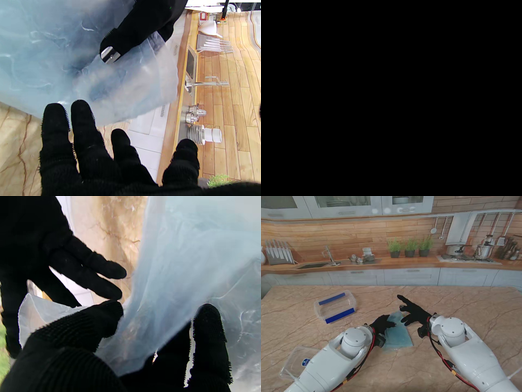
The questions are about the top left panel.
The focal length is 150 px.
**Question:** In this picture, how far from the camera is the spot at x=185, y=123? Tell me briefly.
**Answer:** Approximately 0.483 m.

**Question:** Work out how far the spot at x=108, y=55 is from the camera's viewpoint. Tell me briefly.
**Answer:** Roughly 0.137 m.

**Question:** What's the depth of the spot at x=248, y=147 in this frame? Answer in a sentence.
**Answer:** I'd say 0.382 m.

**Question:** Which lies at a shorter distance from the camera: the spot at x=217, y=153 or the spot at x=0, y=30? Answer in a sentence.
**Answer:** That would be the spot at x=0, y=30.

**Question:** distance camera the spot at x=248, y=136
Answer in a sentence.
**Answer:** The camera is 0.399 m from the spot at x=248, y=136.

**Question:** depth of the spot at x=200, y=141
Answer in a sentence.
**Answer:** It's 0.427 m away.

